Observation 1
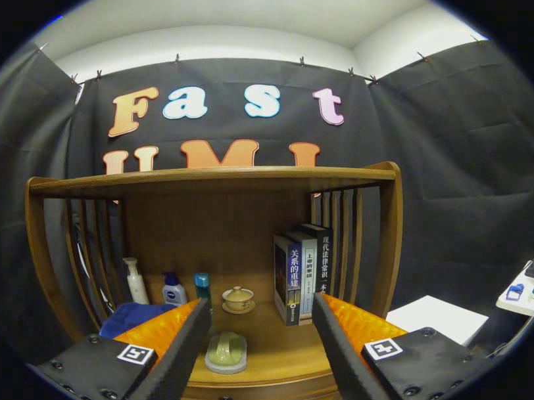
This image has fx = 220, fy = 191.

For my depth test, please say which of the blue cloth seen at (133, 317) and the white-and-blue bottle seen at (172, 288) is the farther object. the white-and-blue bottle
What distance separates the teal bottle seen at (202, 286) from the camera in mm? 473 millimetres
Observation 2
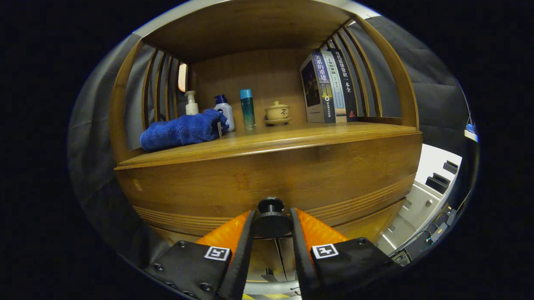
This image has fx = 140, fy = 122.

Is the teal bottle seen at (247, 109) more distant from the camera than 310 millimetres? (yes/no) yes
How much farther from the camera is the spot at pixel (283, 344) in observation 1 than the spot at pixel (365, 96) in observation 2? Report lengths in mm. 83 millimetres
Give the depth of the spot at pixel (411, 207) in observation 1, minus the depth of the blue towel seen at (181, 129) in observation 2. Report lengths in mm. 818 millimetres
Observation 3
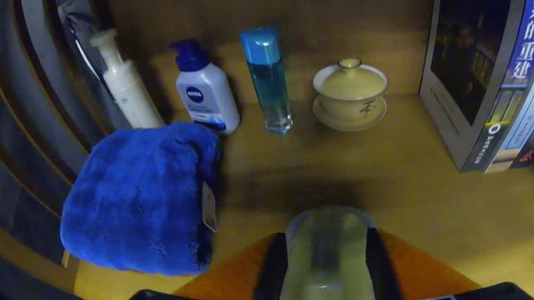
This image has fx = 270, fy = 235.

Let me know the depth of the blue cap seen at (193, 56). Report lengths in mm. 265 millimetres
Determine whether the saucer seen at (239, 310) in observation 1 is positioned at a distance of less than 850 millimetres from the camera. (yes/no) yes
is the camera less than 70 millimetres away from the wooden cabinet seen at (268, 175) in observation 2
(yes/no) no
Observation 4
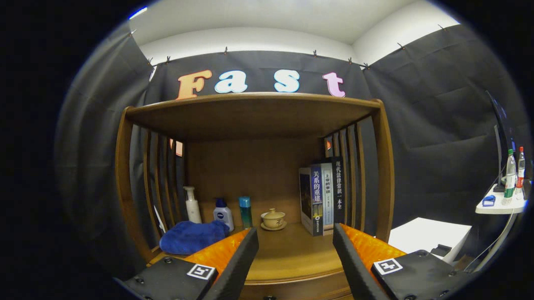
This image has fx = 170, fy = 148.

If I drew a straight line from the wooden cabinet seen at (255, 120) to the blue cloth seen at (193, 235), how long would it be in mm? 361 millimetres
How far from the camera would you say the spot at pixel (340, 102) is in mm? 274 millimetres
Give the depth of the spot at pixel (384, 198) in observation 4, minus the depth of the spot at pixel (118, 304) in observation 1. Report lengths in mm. -110 millimetres
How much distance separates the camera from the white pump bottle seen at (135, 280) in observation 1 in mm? 445 millimetres
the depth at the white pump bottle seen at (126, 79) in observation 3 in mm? 289 millimetres
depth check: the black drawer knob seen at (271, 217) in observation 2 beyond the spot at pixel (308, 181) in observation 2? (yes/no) no
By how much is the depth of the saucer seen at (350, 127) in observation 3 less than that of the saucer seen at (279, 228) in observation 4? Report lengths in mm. 193 millimetres
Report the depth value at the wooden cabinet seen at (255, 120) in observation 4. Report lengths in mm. 388 millimetres
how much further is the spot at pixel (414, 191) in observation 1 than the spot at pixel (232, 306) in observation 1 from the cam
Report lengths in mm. 538 millimetres
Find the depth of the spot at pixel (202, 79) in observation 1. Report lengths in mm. 970 millimetres
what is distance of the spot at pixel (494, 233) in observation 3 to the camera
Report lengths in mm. 167 millimetres
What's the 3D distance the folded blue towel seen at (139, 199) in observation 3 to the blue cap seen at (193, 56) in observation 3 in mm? 169 millimetres
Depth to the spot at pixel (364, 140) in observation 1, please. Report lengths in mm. 1200 millimetres
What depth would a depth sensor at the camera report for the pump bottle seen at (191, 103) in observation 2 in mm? 393 millimetres
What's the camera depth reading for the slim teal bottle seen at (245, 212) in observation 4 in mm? 496 millimetres
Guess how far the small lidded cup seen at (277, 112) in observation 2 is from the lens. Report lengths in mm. 395 millimetres
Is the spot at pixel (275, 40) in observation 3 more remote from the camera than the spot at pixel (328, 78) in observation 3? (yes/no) no
